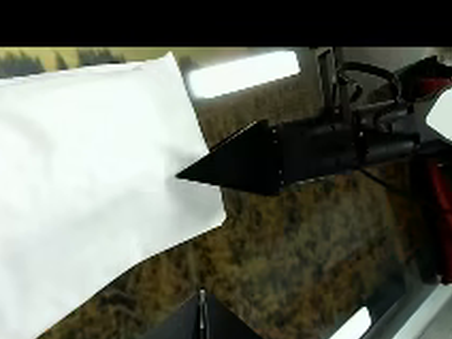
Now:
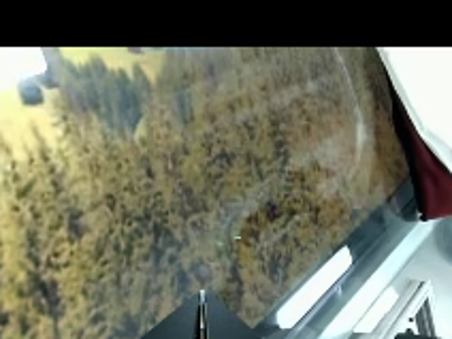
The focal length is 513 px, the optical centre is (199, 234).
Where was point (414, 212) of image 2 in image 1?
[434, 275]
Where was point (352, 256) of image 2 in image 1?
[372, 318]
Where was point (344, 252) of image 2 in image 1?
[363, 312]
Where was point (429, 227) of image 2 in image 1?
[450, 290]
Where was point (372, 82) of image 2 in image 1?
hidden
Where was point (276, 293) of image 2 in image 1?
out of view
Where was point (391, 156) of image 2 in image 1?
[409, 218]
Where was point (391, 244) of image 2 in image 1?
[411, 306]
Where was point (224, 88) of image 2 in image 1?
hidden
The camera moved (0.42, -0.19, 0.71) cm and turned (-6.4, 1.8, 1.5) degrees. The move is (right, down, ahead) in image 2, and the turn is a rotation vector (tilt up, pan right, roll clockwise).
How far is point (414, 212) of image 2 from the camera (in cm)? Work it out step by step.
In image 1: (434, 275)
Lens distortion: small
Corrected for the turn = (434, 275) rotated by (6.4, -1.8, -1.5) degrees = (415, 212)
Parallax in x = 415 - 414 = 1 px, too small to triangulate
Depth by eye: about 89.2 cm
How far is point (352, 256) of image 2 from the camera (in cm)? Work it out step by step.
In image 1: (372, 318)
Lens distortion: small
Corrected for the turn = (372, 318) rotated by (6.4, -1.8, -1.5) degrees = (354, 255)
Parallax in x = 354 - 352 = 2 px, too small to triangulate
Depth by eye: about 75.0 cm
